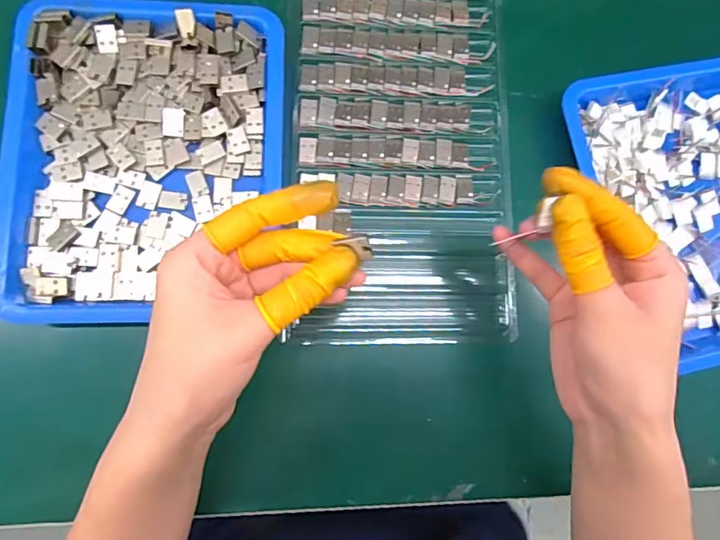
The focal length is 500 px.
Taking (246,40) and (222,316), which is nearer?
(222,316)

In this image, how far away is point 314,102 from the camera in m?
0.36

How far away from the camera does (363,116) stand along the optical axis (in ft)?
1.17

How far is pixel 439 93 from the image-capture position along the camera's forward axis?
36.4 cm

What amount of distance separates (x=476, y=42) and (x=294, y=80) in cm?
14.2

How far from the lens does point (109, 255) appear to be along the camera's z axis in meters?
0.33

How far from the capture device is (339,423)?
1.182 feet

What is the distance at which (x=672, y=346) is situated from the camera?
0.762 feet

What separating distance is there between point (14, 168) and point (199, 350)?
0.20 meters

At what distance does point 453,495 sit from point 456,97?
28.0 centimetres

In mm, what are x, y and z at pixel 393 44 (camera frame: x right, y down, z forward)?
(25, -169, 366)

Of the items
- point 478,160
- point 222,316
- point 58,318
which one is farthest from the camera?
point 478,160

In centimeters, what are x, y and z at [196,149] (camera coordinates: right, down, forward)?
(-11.2, -8.4, 34.3)

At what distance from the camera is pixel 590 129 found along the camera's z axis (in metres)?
0.36

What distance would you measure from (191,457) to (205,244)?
0.10m

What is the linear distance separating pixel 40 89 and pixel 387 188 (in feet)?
0.78

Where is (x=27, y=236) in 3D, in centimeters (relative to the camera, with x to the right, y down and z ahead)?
(-21.3, -2.2, 32.6)

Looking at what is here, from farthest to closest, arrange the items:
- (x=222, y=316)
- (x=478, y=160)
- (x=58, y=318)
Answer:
1. (x=478, y=160)
2. (x=58, y=318)
3. (x=222, y=316)

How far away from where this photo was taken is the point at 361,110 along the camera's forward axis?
0.36 metres

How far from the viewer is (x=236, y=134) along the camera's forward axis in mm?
339

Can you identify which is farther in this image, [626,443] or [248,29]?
[248,29]

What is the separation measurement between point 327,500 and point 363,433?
0.168 feet
